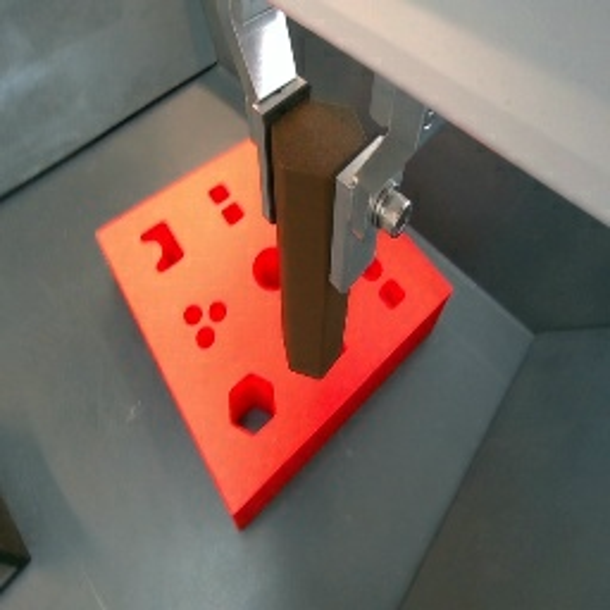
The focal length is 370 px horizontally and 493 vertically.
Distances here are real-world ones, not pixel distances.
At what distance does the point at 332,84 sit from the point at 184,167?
19.3 centimetres

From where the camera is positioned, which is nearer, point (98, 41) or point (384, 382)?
point (384, 382)

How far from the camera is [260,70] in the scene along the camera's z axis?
12.9 cm

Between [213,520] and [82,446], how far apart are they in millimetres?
121

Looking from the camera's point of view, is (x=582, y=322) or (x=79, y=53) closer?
(x=582, y=322)

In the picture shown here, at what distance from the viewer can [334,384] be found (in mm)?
286

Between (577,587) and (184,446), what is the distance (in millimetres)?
276

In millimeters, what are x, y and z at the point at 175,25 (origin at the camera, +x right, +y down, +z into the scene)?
(-168, -287, 503)

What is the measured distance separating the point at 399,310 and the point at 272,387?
0.12m

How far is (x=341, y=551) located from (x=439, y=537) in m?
0.07

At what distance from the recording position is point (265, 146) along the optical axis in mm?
136

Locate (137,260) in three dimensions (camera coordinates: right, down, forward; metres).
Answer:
(-0.141, -0.029, 0.325)

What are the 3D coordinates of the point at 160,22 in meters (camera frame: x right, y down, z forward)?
(-0.184, -0.284, 0.494)

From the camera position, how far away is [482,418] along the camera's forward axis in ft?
1.09

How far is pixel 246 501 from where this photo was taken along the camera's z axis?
248 millimetres

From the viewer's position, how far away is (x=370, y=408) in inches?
13.05

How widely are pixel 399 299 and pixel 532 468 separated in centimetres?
14.0

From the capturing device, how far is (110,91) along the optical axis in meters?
0.47

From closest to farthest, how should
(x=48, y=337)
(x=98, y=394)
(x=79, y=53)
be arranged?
(x=98, y=394) < (x=48, y=337) < (x=79, y=53)

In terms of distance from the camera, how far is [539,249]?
33.3cm

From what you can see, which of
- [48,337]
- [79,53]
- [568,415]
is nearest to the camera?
[568,415]

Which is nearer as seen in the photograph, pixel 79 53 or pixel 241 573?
pixel 241 573

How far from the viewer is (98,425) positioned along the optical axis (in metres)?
0.31
